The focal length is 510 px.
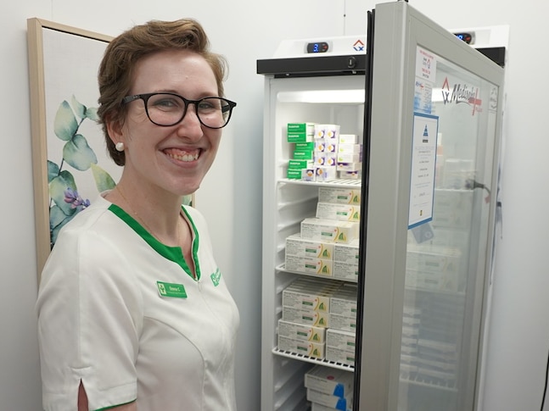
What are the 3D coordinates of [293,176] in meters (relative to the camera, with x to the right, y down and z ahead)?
(0.08, -0.13, 2.22)

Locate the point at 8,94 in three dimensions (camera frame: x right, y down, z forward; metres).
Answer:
(-0.67, -0.28, 1.30)

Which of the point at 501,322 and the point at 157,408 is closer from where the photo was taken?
the point at 157,408

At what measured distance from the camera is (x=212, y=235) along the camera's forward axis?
2159 mm

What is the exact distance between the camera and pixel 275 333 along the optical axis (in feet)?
7.67

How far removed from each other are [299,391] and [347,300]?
769mm

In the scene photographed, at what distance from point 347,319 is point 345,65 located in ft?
3.51

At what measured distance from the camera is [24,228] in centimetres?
137

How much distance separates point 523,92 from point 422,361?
164 cm

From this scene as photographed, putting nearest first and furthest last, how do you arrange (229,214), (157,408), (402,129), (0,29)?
(402,129), (157,408), (0,29), (229,214)

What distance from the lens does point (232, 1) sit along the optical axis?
85.0 inches

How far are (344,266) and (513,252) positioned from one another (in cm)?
90

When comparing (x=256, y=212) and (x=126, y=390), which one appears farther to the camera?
(x=256, y=212)

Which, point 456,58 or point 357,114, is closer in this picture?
point 456,58

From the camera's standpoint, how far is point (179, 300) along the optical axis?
1.10 meters

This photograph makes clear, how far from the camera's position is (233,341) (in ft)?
4.09

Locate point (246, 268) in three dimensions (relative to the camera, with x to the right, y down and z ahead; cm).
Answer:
(-13, 30, 243)

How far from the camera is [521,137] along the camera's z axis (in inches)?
91.7

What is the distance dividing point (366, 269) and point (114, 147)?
2.28 feet

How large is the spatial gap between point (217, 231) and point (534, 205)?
4.87 feet

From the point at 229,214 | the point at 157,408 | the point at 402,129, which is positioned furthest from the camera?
the point at 229,214

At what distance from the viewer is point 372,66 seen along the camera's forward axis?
82 cm

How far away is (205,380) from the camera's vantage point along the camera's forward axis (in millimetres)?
1114
